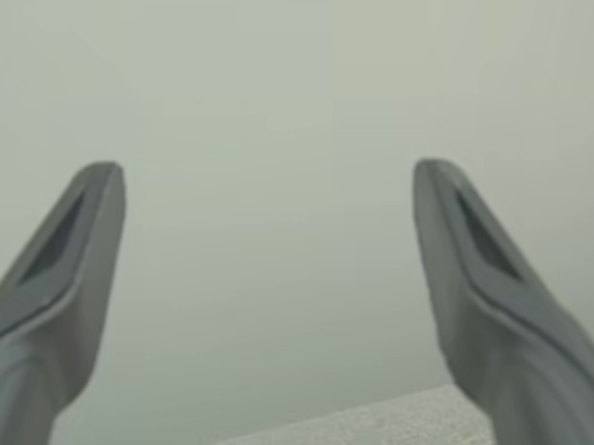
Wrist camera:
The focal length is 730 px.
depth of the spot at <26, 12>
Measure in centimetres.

51 centimetres.

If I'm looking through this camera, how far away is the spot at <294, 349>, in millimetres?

684 millimetres.

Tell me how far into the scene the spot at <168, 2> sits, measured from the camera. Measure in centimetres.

53 centimetres.

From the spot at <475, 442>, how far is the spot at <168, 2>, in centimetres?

36 centimetres.

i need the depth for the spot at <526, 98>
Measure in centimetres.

64 centimetres.

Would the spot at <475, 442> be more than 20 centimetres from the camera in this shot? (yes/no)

Yes.

